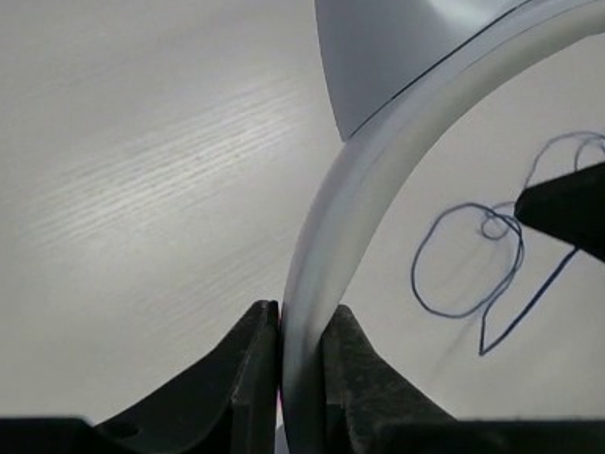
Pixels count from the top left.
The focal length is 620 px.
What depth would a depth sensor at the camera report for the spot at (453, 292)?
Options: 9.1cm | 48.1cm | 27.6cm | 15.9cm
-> 48.1cm
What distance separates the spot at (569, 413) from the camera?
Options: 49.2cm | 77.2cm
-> 49.2cm
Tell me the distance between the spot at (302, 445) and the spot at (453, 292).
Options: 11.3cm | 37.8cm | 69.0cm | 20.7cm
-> 37.8cm
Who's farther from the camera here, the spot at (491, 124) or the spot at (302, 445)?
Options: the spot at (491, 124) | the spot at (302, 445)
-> the spot at (491, 124)
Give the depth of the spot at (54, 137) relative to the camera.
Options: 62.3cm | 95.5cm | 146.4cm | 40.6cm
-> 40.6cm
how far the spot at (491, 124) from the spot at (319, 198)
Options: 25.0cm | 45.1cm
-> 45.1cm
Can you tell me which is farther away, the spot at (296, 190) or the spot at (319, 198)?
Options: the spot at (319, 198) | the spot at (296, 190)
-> the spot at (296, 190)
